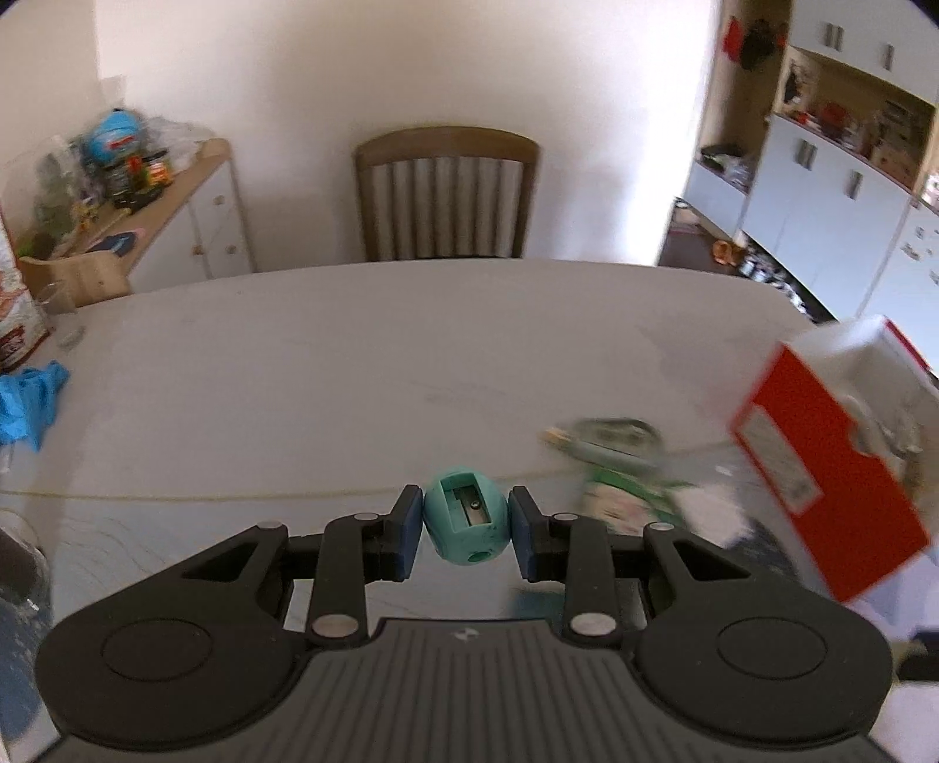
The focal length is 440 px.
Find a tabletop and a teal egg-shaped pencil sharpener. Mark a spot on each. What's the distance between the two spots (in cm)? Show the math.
Tabletop: at (353, 353), depth ~ 40.2 cm
Teal egg-shaped pencil sharpener: at (465, 524), depth ~ 13.7 cm
Difference in the image plane ~ 13.1 cm
Depth difference = 40.2 - 13.7 = 26.5 cm
Straight-line distance = sqrt(difference in the image plane**2 + depth difference**2) = sqrt(13.1**2 + 26.5**2) = 29.6 cm
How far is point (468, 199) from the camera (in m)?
1.060
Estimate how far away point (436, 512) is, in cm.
13.9
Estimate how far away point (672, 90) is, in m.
0.925
